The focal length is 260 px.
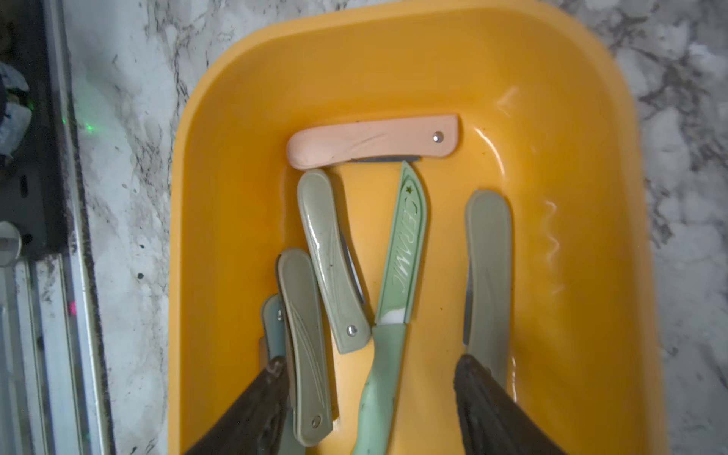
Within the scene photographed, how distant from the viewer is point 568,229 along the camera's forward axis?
107 mm

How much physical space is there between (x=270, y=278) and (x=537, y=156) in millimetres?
150

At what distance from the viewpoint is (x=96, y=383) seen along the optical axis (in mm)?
173

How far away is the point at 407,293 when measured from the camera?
0.140 m

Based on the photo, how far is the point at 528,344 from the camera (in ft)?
0.420

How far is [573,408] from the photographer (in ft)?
0.342

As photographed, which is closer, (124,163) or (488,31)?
(488,31)

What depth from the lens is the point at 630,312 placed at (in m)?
0.084

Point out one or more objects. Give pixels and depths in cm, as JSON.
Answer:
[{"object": "grey-green folded knife", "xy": [488, 268], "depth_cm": 12.7}, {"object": "pink folded knife", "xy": [370, 139], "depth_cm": 14.2}, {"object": "storage box", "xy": [571, 118], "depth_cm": 9.6}, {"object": "light green fruit knife", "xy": [402, 253], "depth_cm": 14.0}]

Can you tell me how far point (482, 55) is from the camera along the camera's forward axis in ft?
0.348

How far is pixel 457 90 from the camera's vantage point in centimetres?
12.7

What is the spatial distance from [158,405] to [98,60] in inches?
8.97

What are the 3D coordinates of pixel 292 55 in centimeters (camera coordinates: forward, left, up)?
(10.6, 3.0, 6.6)

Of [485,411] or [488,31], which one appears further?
[488,31]

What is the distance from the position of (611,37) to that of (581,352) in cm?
15.5

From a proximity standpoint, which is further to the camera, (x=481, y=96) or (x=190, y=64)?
(x=190, y=64)

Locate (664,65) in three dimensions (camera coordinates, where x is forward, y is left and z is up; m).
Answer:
(0.135, -0.159, 0.080)

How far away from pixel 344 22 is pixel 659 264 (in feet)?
0.609
